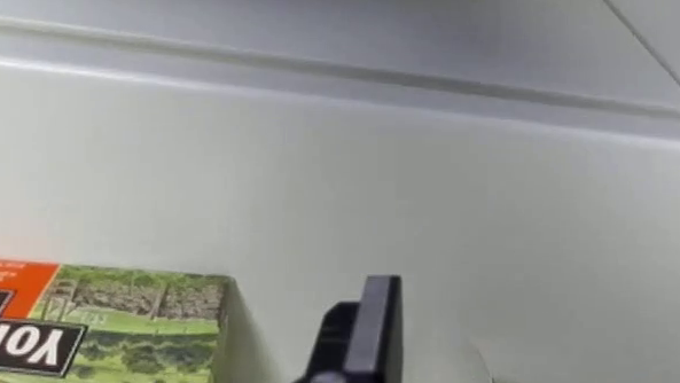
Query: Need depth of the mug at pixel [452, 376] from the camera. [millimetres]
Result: I'd estimate 486 millimetres.
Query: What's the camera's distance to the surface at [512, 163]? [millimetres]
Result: I'd say 426 millimetres.
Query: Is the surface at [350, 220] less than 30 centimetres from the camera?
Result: nope
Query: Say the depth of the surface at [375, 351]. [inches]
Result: I'd estimate 5.1 inches.
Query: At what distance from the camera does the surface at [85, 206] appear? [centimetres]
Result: Approximately 44.4 centimetres.
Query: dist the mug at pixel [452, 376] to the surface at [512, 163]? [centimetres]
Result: Approximately 13.9 centimetres.
